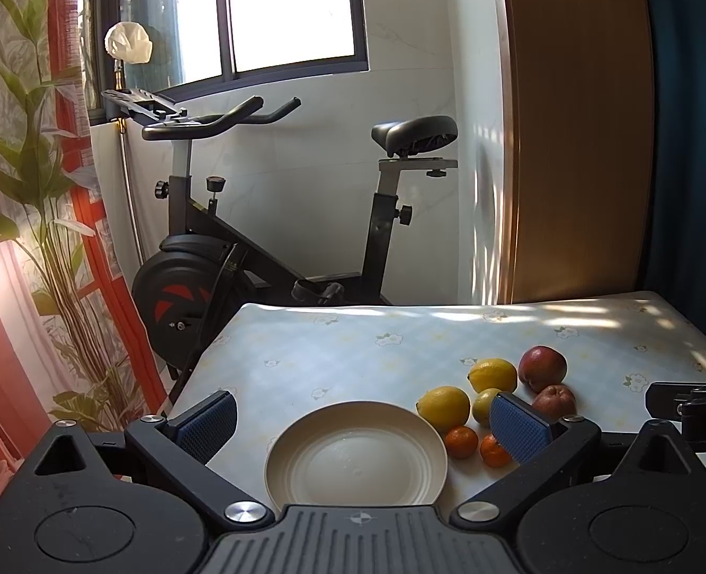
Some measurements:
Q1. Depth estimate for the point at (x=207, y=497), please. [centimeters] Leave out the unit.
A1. 6.3

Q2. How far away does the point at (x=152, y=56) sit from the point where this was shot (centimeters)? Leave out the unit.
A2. 122.7

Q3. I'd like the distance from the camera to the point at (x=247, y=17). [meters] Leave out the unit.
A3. 1.165

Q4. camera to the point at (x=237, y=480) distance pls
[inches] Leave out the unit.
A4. 16.2

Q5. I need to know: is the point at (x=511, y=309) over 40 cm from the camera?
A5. yes

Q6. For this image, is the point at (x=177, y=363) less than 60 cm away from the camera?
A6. no

